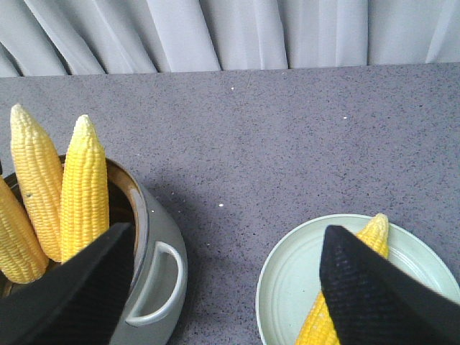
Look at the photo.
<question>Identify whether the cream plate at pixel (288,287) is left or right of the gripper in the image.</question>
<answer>right</answer>
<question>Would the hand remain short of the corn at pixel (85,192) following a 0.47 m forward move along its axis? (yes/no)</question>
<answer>no</answer>
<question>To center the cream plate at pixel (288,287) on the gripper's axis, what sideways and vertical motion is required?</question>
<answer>right 2.6 in / down 7.8 in</answer>
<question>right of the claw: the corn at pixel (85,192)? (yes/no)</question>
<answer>no</answer>
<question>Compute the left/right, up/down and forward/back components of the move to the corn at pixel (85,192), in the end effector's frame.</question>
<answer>left 5.5 in / down 3.3 in / forward 8.6 in</answer>
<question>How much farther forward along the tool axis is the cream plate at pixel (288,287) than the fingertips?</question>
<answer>8.4 in</answer>
